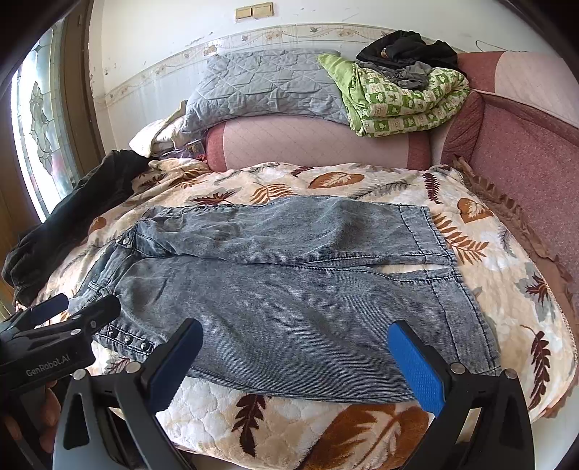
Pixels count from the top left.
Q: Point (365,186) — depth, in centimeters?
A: Around 51cm
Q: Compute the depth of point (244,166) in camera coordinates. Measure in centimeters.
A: Around 71cm
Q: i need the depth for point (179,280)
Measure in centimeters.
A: Around 29cm
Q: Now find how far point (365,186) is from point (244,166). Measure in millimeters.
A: Around 424mm
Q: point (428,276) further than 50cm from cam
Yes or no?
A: No
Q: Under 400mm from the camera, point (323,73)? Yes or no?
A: No
